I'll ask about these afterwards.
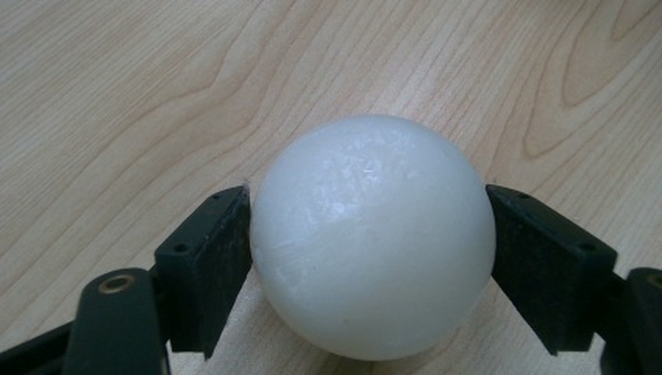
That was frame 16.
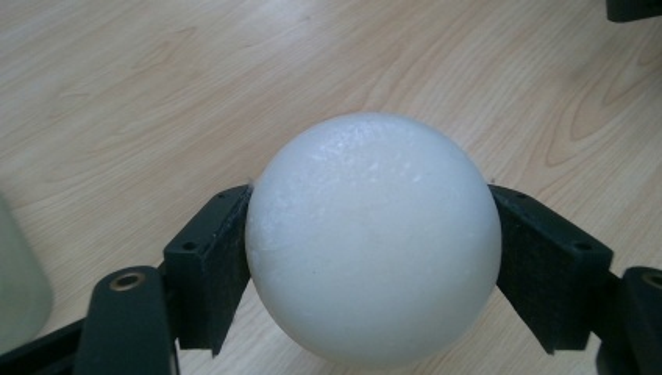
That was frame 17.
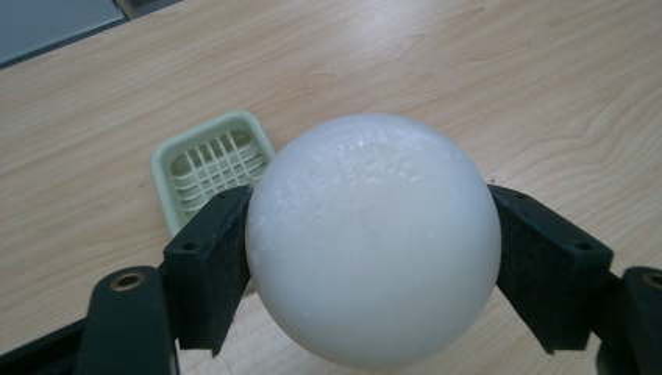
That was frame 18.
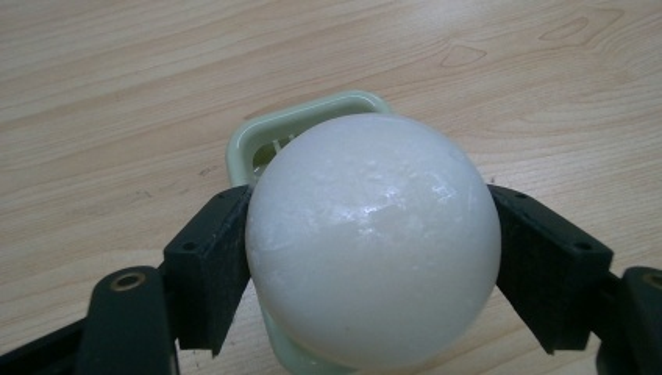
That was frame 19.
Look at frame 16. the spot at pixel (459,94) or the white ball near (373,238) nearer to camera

The nearer one is the white ball near (373,238).

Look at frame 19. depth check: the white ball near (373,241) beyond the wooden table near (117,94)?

No

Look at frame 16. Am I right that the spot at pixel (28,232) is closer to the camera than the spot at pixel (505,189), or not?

No

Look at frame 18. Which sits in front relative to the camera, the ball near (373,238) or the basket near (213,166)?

The ball, by the look of it.

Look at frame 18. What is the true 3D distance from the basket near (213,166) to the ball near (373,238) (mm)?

208 mm or so.

